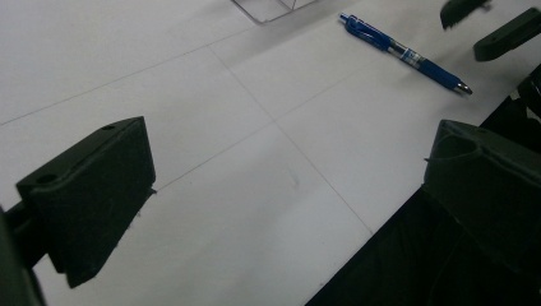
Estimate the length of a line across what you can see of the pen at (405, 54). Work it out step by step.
Physical size ≈ 14.9 cm
Edges: (340, 17), (471, 92)
Size in the image = √((471 - 340)² + (92 - 17)²) = 151 px
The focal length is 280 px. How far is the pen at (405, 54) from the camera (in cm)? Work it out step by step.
Depth = focal length · physical size / size in the image = 280 · 14.9 / 151 = 27.6 cm
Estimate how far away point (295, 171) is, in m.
0.198
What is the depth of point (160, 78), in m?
0.212
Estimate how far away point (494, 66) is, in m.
0.304
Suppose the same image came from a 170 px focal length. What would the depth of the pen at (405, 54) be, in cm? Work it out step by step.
Depth = focal length · physical size / size in the image = 170 · 14.9 / 151 = 16.8 cm
